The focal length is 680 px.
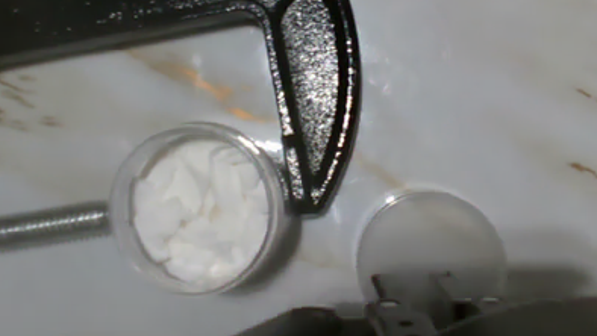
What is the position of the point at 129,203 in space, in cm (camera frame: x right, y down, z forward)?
(-6.6, 1.4, 26.8)

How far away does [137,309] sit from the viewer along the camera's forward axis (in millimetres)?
330

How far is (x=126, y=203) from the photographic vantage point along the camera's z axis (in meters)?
0.266

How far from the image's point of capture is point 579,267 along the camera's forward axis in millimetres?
317

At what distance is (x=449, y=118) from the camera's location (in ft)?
1.047

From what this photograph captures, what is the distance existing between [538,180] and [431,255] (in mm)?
60

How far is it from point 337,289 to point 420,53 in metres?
0.118

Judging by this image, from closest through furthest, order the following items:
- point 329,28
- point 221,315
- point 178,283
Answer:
point 178,283
point 329,28
point 221,315

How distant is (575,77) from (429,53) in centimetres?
6.7

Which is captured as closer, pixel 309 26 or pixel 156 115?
pixel 309 26

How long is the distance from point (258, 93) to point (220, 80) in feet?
0.063

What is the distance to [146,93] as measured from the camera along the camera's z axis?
0.329 meters

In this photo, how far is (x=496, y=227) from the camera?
319mm

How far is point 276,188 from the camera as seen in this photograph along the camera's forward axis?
26.4 cm

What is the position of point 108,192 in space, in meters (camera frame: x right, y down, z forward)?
(-0.091, 0.012, 0.330)

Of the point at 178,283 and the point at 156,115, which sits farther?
the point at 156,115

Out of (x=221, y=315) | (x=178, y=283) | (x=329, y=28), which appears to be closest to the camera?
(x=178, y=283)

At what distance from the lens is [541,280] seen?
0.318m

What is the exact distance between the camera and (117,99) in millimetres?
330

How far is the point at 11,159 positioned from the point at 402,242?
0.192 m

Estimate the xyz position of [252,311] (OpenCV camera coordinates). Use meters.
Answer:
(-0.022, 0.067, 0.327)

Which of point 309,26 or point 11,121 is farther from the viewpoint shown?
point 11,121

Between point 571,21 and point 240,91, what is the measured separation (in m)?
0.158
